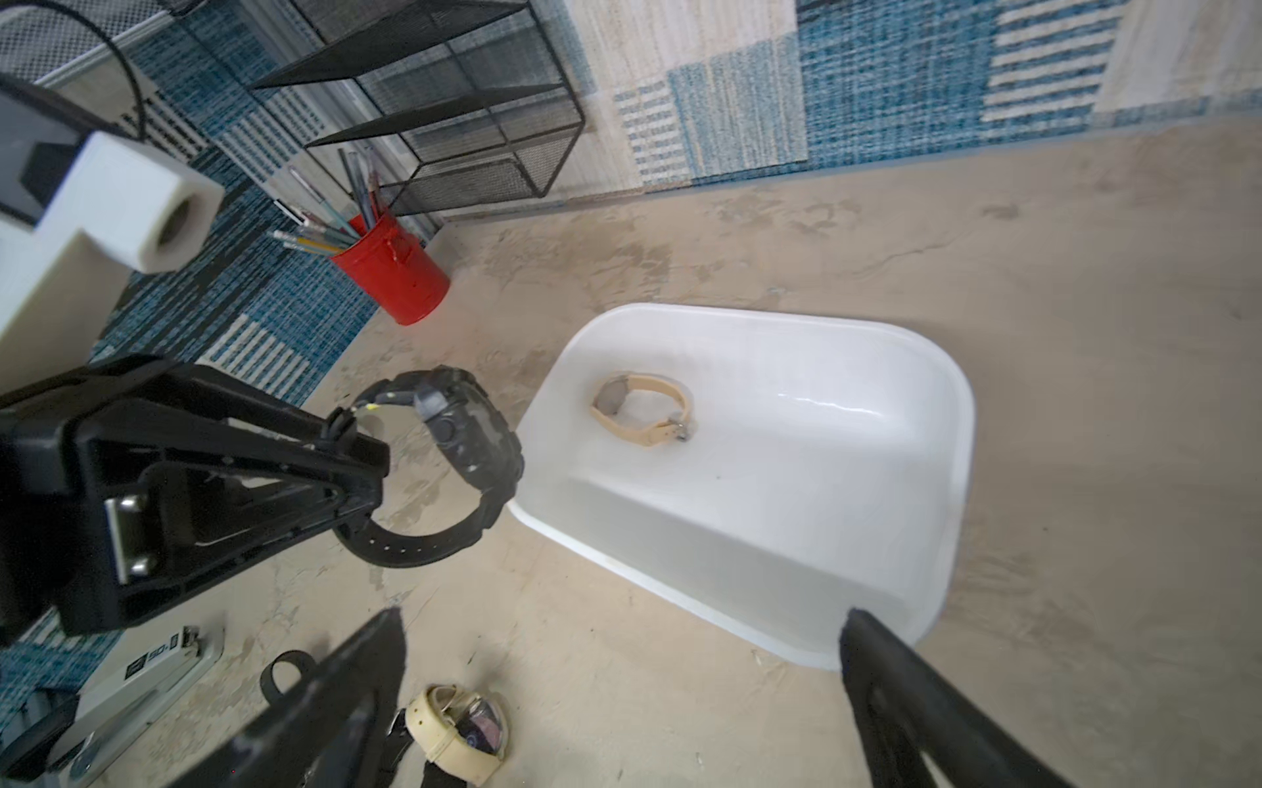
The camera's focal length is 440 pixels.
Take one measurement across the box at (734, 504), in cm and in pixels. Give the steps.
Physical span ≈ 16.7 cm
Edges: (712, 623), (770, 313)
Span in pixels = √((770 - 712)² + (623 - 313)²) = 315 px
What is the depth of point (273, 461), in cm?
15.4
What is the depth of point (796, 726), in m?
0.217
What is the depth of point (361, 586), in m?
0.380
